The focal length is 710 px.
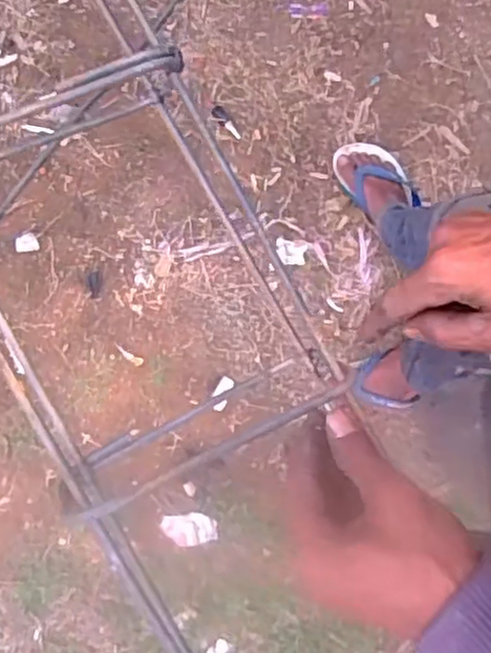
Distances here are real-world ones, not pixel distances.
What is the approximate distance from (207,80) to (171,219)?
27.0cm

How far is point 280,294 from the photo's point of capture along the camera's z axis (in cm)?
128.7

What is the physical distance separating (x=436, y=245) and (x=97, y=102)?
38.44 inches

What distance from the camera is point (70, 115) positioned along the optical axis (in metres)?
1.212

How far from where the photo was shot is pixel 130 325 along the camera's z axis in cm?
123.3

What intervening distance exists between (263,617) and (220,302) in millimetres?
525

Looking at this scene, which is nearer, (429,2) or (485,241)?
(485,241)

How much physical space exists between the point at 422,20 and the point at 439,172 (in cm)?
29.4

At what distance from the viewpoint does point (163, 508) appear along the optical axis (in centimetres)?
124.9

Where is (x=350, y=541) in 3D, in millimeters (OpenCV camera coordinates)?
(50, 100, 376)

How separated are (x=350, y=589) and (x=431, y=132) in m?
1.074

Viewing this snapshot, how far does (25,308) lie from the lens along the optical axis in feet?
3.987

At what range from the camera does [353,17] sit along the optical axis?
1277 mm

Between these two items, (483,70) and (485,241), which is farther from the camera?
(483,70)

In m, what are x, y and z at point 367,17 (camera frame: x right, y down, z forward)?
(0.233, -0.588, 1.281)

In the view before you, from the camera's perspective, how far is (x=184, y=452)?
1.230 m

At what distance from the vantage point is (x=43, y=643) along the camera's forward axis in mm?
1277

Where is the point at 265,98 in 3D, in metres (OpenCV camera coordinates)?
(0.039, -0.429, 1.275)

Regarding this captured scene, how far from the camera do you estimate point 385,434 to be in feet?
4.256

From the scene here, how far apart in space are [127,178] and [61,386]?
0.373m

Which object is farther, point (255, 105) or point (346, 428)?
point (255, 105)
